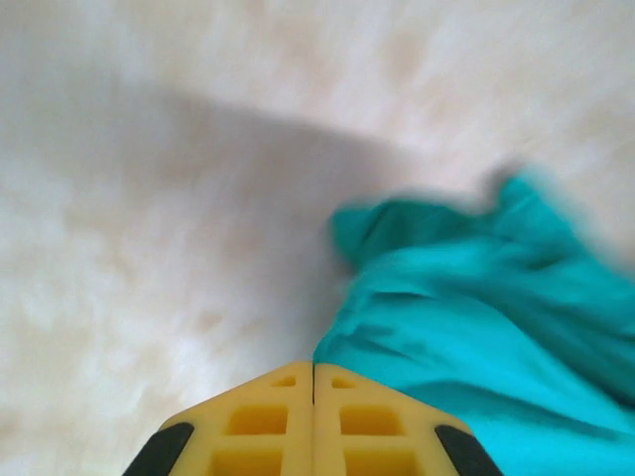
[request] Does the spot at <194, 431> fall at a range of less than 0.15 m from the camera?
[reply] yes
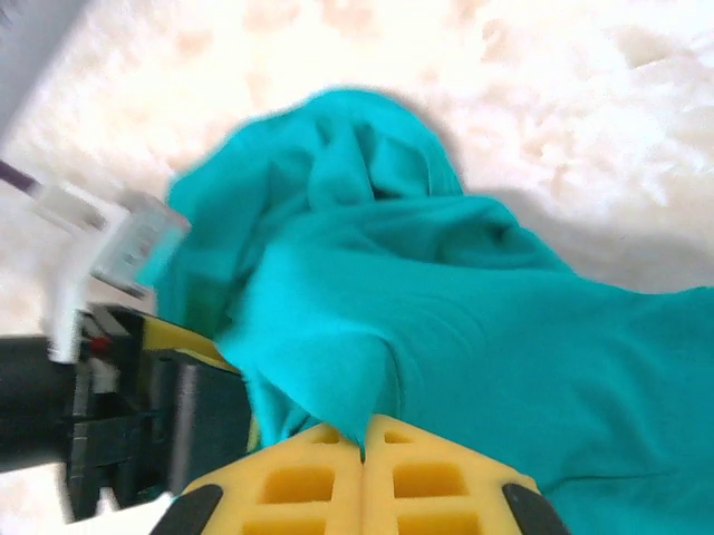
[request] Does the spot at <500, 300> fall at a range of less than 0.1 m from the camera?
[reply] no
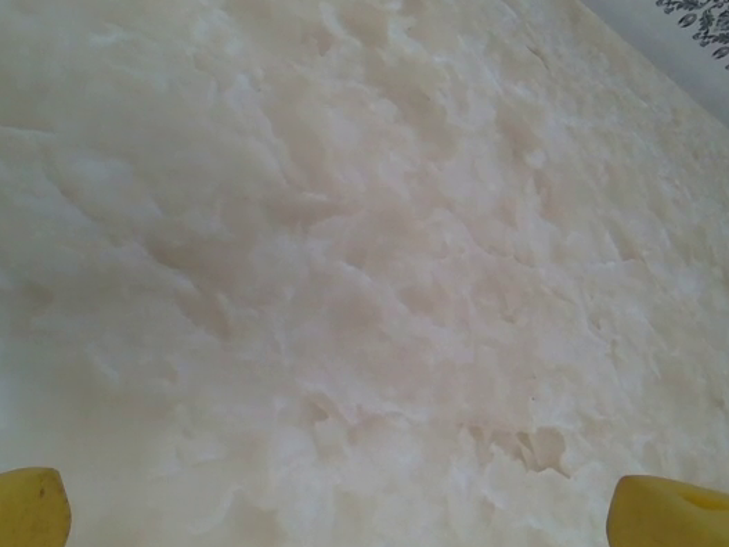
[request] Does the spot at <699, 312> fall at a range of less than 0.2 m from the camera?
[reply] no
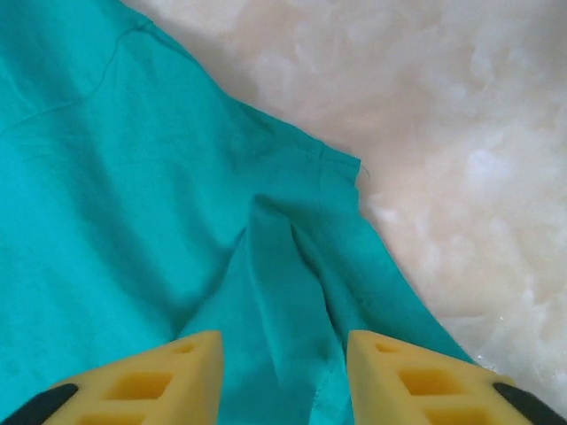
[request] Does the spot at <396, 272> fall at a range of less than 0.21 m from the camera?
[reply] yes
